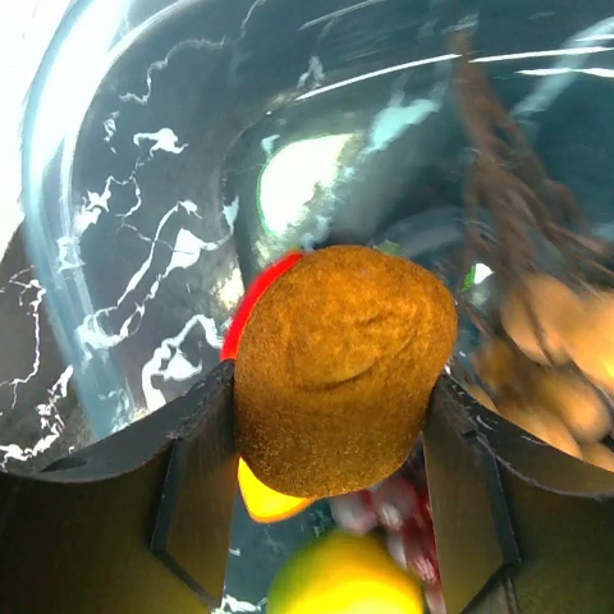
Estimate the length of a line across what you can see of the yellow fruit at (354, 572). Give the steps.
True span ≈ 5.9 cm
Endpoints: (279, 572), (406, 572)
Span in the image = 406 − 279 = 127 px
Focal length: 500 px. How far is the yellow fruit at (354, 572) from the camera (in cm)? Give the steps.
Depth = focal length × true span ÷ span in the image = 500 × 5.9 ÷ 127 = 23.2 cm
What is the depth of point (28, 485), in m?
0.048
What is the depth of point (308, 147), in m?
0.202
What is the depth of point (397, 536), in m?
0.209
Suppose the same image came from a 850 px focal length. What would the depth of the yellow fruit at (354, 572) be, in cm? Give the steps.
Depth = focal length × true span ÷ span in the image = 850 × 5.9 ÷ 127 = 39.5 cm
